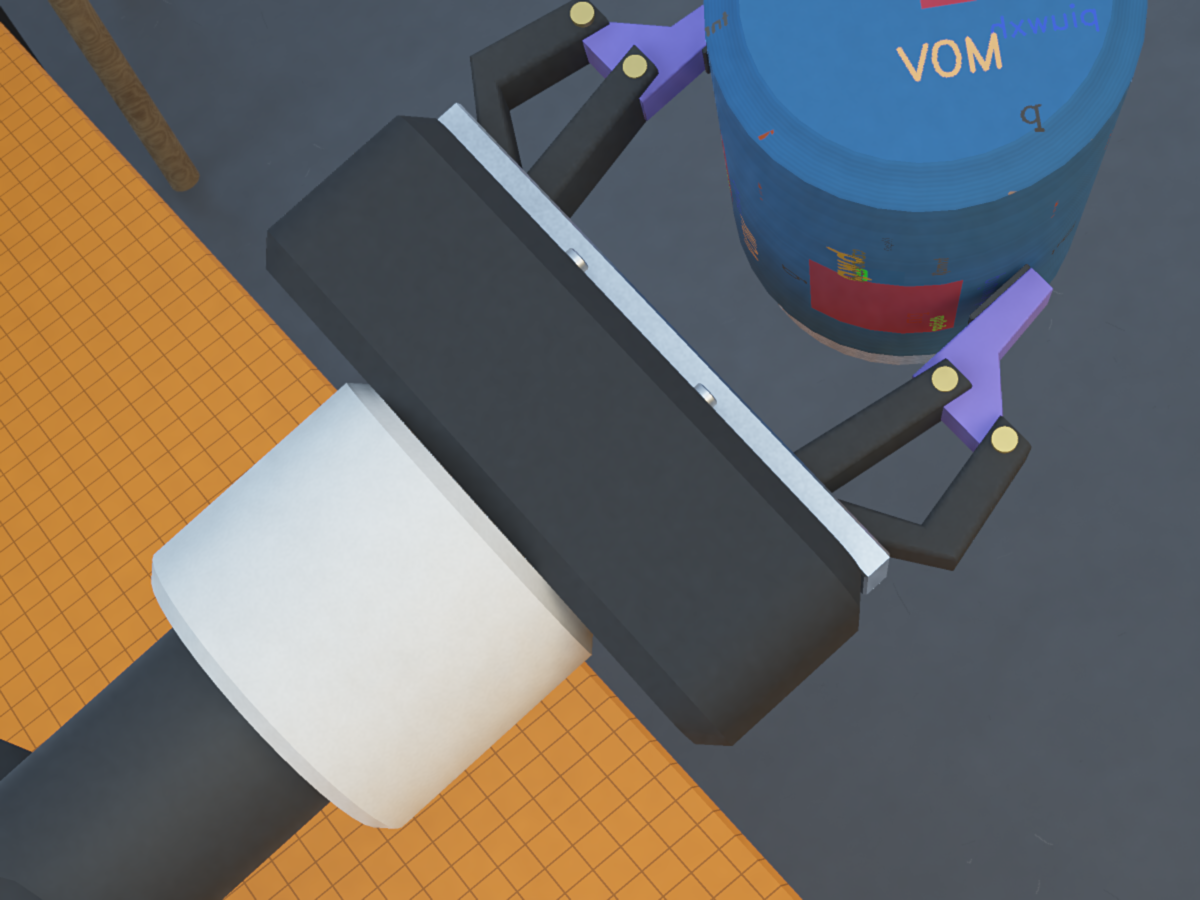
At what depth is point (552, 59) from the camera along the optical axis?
14.87 inches

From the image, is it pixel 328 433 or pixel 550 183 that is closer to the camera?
pixel 328 433

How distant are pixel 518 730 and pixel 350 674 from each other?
9.97 inches

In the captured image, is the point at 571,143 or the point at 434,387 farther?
the point at 571,143

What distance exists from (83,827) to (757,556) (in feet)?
0.409

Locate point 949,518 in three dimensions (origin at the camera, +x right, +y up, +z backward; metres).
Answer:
(0.061, -0.012, -0.348)

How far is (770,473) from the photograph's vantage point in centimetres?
33.8

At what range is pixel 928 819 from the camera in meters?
1.258

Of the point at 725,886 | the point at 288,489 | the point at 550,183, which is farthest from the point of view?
the point at 725,886

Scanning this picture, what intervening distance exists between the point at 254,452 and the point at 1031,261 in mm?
368

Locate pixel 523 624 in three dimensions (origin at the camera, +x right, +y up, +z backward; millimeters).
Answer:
(-13, -30, -339)

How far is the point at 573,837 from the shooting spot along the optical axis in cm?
55.6

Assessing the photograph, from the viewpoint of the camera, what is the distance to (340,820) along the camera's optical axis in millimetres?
580

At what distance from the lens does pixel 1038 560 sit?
1341 millimetres

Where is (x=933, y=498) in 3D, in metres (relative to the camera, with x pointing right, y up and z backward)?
(0.234, -0.034, -1.392)

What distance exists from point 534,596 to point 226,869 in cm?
7.4

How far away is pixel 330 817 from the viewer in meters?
0.581

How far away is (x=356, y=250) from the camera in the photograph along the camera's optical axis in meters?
0.351

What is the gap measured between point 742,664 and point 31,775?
0.127 m

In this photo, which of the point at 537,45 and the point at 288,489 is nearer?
the point at 288,489

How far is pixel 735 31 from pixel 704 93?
138.7 centimetres

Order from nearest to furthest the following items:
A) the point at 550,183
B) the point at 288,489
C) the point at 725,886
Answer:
the point at 288,489 → the point at 550,183 → the point at 725,886

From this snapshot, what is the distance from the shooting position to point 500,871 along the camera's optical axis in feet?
1.823
